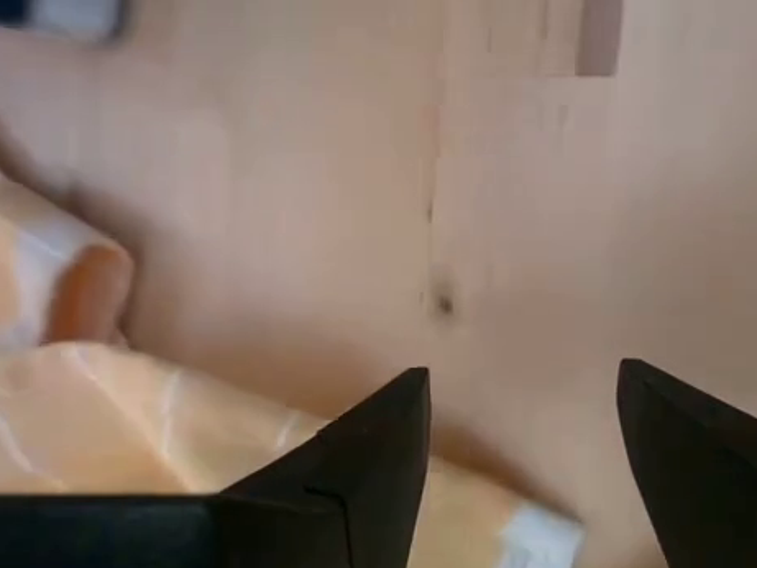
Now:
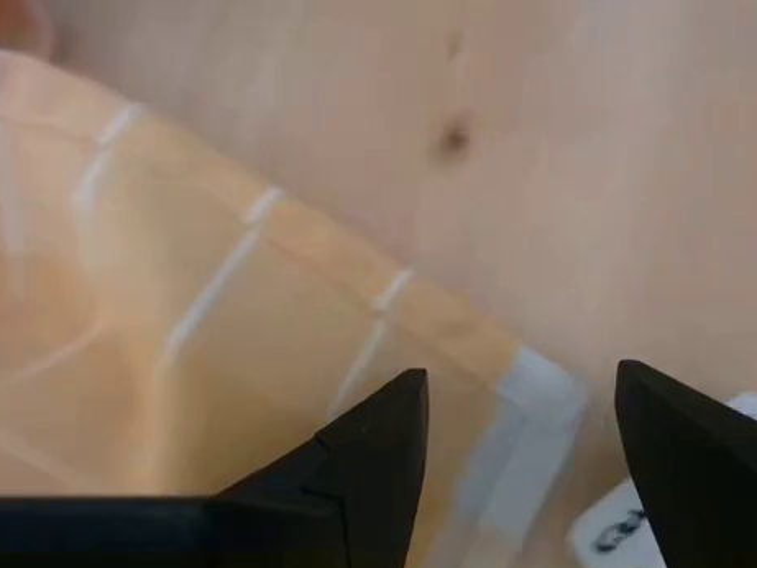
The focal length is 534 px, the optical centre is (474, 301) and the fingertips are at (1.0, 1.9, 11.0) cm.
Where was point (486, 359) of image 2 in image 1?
[491, 509]
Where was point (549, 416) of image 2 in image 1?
[549, 555]
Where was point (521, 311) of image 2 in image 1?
[524, 463]
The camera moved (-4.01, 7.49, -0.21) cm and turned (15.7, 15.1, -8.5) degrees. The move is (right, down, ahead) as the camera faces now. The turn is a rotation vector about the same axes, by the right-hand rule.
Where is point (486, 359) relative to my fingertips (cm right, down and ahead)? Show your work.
Same point in image 1: (491, 509)
Lens distortion: small
With the camera's turn undone = (491, 509) rotated by (-15.7, -15.1, 8.5) degrees = (287, 705)
Disparity in y = 705 - 359 = 346 px
Pixels from centre = 705 - 301 = 404 px
Depth = (focal length × move down - pixels from centre × move ahead) / disparity = (534 × 7.49 - 404 × (-0.21)) / 346 = (3999.66 - (-84.84)) / 346 = 4084.5 / 346 = 11.8 cm
Right of the camera = (x - centre x) × depth / focal length = (486 - 474) × 11.8 / 534 = 0.3 cm
Down from the camera = (y - centre y) × depth / focal length = (359 - 301) × 11.8 / 534 = 1.3 cm
From the fingertips = (right, down, depth) - fingertips = (0.3, 1.3, 11.8) - (1.0, 1.9, 11.0) = (-0.7, -0.6, 0.8) cm
Is that point where the fingertips would close? maybe
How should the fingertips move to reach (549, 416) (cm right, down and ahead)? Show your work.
Same point in image 1: (549, 555)
Lens distortion: small
With the camera's turn undone = (549, 555) rotated by (-15.7, -15.1, 8.5) degrees = (349, 770)
Disparity in y = 770 - 416 = 354 px
Pixels from centre = 770 - 301 = 469 px
Depth = (focal length × move down - pixels from centre × move ahead) / disparity = (534 × 7.49 - 469 × (-0.21)) / 354 = (3999.66 - (-98.49)) / 354 = 4098.15 / 354 = 11.6 cm
Right of the camera = (x - centre x) × depth / focal length = (549 - 474) × 11.6 / 534 = 1.6 cm
Down from the camera = (y - centre y) × depth / focal length = (416 - 301) × 11.6 / 534 = 2.5 cm
From the fingertips = (right, down, depth) - fingertips = (1.6, 2.5, 11.6) - (1.0, 1.9, 11.0) = (0.6, 0.6, 0.6) cm
Is that point where the fingertips would close? yes
